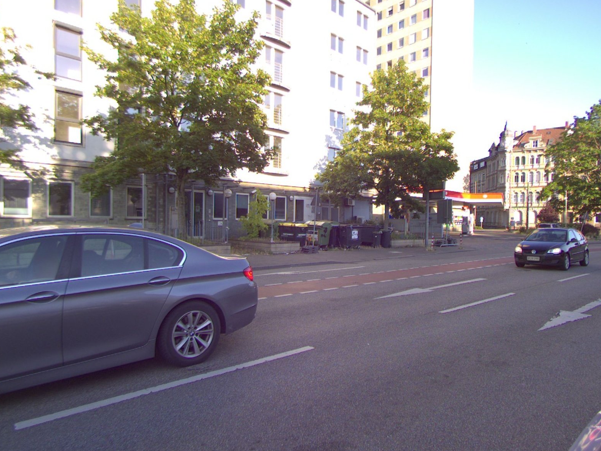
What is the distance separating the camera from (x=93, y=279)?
3.43 metres

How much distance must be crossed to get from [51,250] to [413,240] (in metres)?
22.7

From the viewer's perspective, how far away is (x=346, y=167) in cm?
2211

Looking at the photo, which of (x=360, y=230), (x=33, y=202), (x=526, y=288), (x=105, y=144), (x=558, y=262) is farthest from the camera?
(x=360, y=230)

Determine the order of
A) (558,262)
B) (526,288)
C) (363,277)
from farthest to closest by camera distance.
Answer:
(558,262) > (363,277) > (526,288)

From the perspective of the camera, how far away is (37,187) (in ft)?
54.1

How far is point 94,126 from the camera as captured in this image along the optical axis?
1485 cm

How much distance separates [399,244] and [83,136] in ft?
58.2

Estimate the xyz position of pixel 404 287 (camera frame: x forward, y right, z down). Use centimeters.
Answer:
(912, 249, 142)

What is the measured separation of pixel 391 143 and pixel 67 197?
1693cm

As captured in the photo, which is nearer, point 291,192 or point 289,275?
point 289,275

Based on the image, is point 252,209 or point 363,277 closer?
point 363,277

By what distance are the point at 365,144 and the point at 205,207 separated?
9.83 meters

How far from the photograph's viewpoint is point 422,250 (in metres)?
21.0

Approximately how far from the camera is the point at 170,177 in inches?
801

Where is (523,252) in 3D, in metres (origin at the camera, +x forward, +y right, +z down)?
(13.65, 8.06, 0.92)

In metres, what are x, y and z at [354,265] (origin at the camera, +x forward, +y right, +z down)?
(14.36, 2.04, 1.45)

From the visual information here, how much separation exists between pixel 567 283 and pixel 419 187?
46.4 ft

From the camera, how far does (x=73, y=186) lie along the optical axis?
57.3 feet

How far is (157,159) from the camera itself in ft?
50.5

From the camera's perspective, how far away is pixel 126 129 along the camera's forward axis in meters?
14.0

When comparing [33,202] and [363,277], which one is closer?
[363,277]

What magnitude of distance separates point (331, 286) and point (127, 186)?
14.0m
